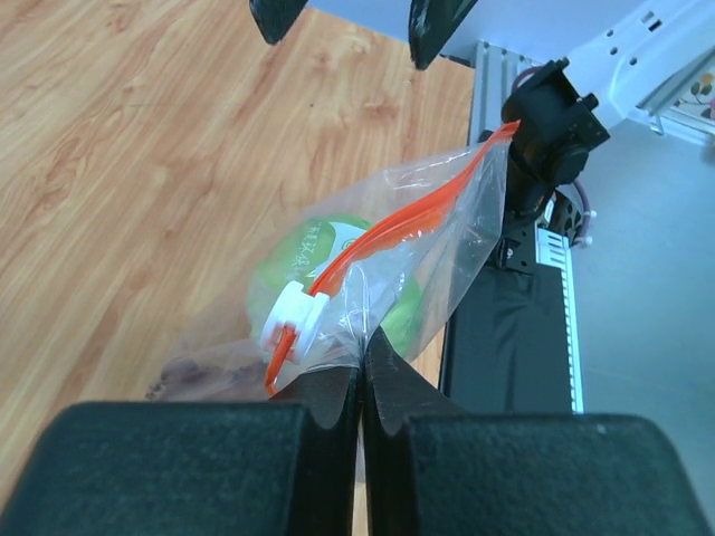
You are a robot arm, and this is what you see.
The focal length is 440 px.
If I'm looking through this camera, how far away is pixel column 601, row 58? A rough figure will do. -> Around 35 centimeters.
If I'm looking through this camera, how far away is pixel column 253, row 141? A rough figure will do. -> Around 45 centimeters.
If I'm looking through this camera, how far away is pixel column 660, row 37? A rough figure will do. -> Around 32 centimeters.
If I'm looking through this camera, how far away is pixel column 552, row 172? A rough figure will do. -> Around 39 centimeters.
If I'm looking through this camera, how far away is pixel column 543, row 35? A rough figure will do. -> Around 64 centimeters.
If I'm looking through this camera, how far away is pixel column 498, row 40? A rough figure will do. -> Around 66 centimeters.
